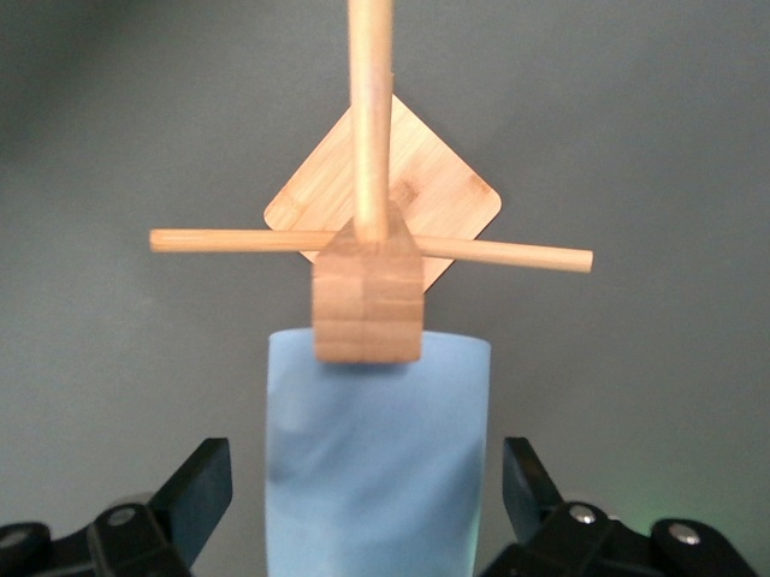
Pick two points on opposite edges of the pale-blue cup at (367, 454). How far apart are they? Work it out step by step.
True size ≈ 6.8 cm
Edge pixels: (266, 452), (482, 457)
Apparent size = √((482 − 266)² + (457 − 452)²) = 216 px
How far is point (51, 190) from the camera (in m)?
0.432
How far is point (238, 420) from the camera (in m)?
0.483
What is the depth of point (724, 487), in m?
0.506
